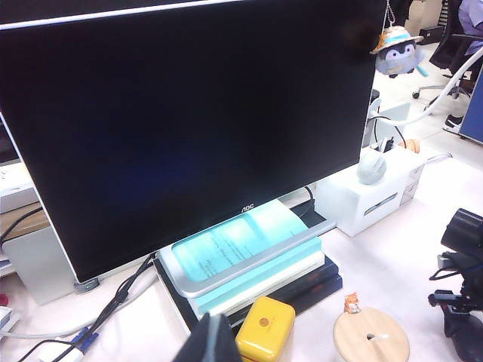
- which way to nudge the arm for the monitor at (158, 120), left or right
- Left.
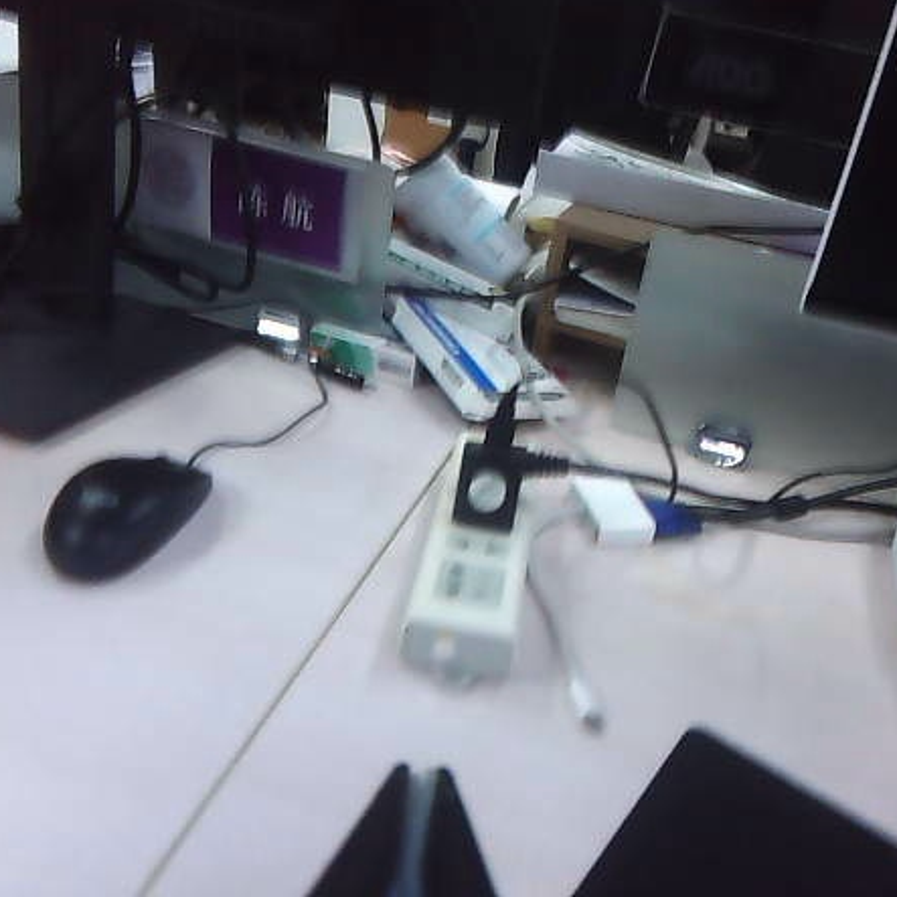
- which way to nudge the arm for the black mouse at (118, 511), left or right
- Left.
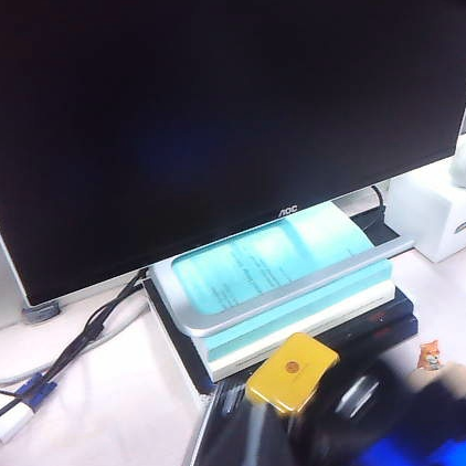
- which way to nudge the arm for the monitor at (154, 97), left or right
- Left.
